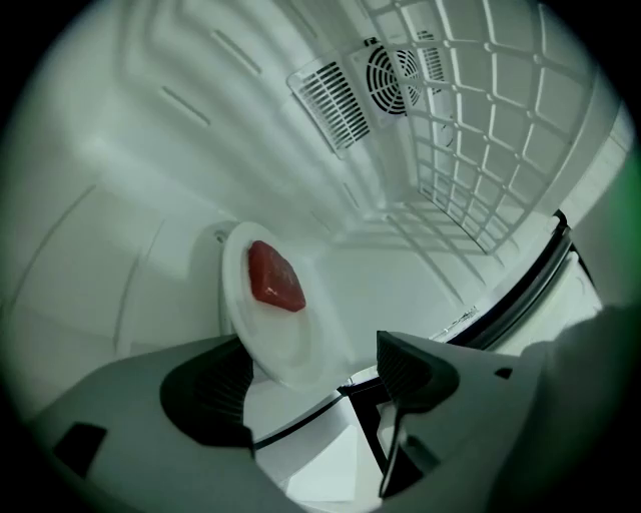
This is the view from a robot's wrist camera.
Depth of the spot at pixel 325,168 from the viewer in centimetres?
16.2
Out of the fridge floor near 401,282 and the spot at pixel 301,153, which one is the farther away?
fridge floor near 401,282
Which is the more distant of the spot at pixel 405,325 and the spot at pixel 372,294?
spot at pixel 372,294
